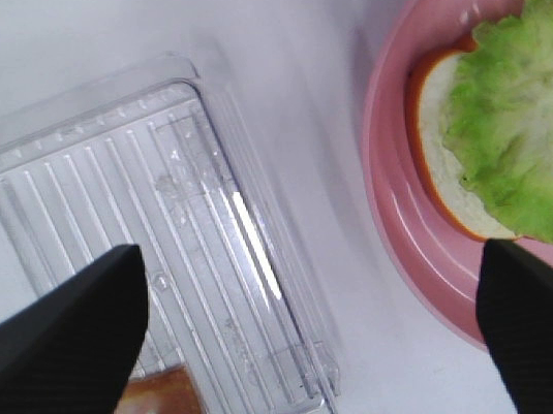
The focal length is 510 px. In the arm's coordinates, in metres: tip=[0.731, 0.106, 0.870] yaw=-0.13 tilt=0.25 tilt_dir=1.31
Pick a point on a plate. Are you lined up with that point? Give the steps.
Plate: pixel (395, 178)
Going straight down, the gripper lands at: (296, 175)
Error right in the picture ≈ 0.046 m
Error up in the picture ≈ 0.002 m
Picture right, in the arm's axes = (cos(yaw), sin(yaw)) = (cos(-0.13), sin(-0.13)) = (0.992, -0.130)
Picture up, in the arm's axes = (-sin(yaw), cos(yaw)) = (0.130, 0.992)
Move = error right * picture right + error up * picture up = 0.046 * (0.992, -0.130) + 0.002 * (0.130, 0.992) = (0.046, -0.004) m
Goal = tip + move = (0.731, 0.106) + (0.046, -0.004) = (0.777, 0.102) m
Distance to move = sqrt(0.046^2 + (-0.004)^2) = 0.046 m
Lined up (within 0.02 m)? 0.046 >= 0.02, so no
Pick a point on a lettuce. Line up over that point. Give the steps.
Lettuce: pixel (545, 135)
Going straight down, the gripper lands at: (296, 175)
Error right in the picture ≈ 0.109 m
Error up in the picture ≈ 0.024 m
Picture right, in the arm's axes = (cos(yaw), sin(yaw)) = (cos(-0.13), sin(-0.13)) = (0.992, -0.130)
Picture up, in the arm's axes = (-sin(yaw), cos(yaw)) = (0.130, 0.992)
Move = error right * picture right + error up * picture up = 0.109 * (0.992, -0.130) + 0.024 * (0.130, 0.992) = (0.111, 0.010) m
Goal = tip + move = (0.731, 0.106) + (0.111, 0.010) = (0.842, 0.116) m
Distance to move = sqrt(0.111^2 + 0.010^2) = 0.111 m
Already lined up (within 0.02 m)? 0.111 >= 0.02, so no
